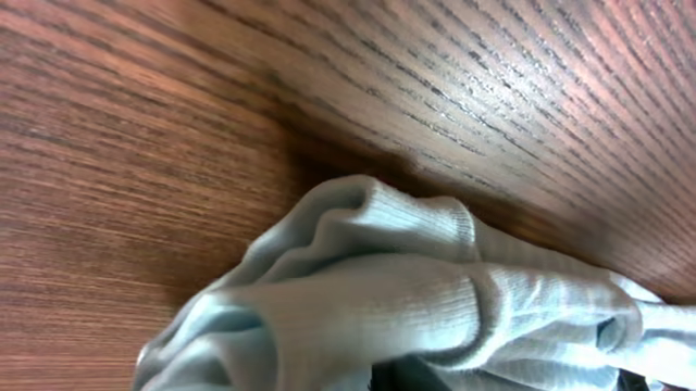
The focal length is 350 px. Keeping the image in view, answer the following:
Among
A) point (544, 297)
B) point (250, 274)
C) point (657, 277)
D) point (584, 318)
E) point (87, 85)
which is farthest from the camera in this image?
point (657, 277)

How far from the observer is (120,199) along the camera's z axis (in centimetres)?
6.3

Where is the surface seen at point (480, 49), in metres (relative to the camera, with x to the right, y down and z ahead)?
(0.023, -0.026, 0.061)

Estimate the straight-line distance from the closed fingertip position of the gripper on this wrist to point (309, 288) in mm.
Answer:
35

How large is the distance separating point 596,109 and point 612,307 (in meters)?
0.079

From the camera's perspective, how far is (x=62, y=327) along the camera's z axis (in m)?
0.081

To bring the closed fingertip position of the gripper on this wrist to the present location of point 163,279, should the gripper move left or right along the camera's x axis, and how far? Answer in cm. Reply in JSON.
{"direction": "left", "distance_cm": 4.1}

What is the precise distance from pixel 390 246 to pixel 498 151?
0.108ft

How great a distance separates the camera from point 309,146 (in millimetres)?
66

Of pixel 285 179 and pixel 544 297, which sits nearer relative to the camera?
pixel 285 179

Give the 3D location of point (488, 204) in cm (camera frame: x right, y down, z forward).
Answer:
(3.6, 0.2, 9.1)

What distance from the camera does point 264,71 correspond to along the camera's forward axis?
5.5cm

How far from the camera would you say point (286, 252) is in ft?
0.236

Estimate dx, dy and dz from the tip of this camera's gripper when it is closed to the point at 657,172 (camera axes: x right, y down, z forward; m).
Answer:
(0.090, -0.041, 0.006)

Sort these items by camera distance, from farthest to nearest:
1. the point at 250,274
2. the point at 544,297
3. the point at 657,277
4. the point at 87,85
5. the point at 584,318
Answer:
1. the point at 657,277
2. the point at 584,318
3. the point at 544,297
4. the point at 250,274
5. the point at 87,85

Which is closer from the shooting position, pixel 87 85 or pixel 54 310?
pixel 87 85

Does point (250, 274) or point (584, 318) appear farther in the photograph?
point (584, 318)

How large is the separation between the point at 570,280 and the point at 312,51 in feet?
0.329

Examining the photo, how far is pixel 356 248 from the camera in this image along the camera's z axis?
0.071 meters

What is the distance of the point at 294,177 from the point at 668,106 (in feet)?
0.295

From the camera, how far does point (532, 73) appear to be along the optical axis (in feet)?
0.221

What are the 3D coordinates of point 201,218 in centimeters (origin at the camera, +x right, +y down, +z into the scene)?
(-2.9, 0.4, 7.1)

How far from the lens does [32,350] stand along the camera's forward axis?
8.4cm

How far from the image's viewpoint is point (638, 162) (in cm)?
9.6

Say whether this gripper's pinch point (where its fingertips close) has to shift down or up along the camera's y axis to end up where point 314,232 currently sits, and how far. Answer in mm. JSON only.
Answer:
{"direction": "up", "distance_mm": 26}

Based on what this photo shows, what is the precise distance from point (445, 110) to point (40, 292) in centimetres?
9.1
